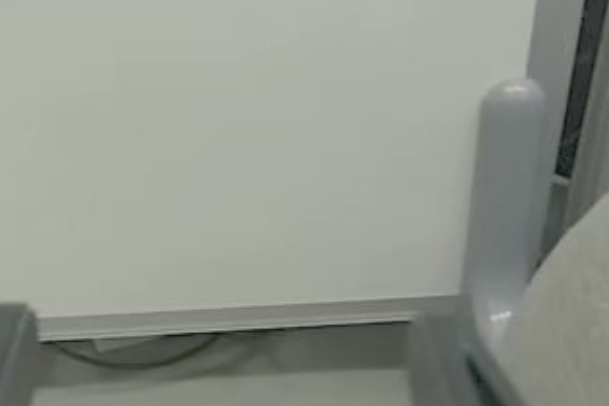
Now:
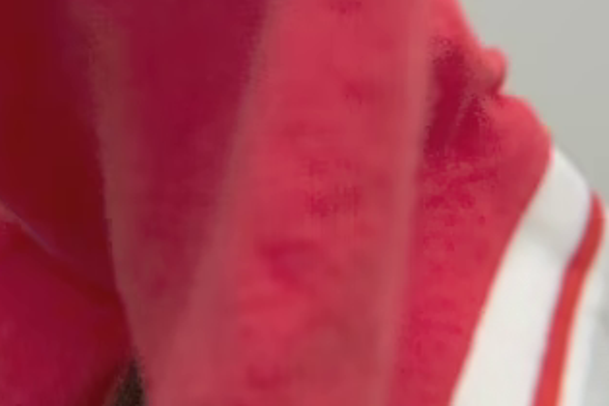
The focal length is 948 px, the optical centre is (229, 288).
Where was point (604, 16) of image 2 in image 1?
out of view
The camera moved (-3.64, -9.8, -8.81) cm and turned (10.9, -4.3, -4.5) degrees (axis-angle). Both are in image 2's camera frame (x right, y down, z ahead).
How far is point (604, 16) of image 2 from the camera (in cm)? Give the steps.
Match in image 1: out of view, so can't triangulate
Estimated depth ≈ 55.4 cm
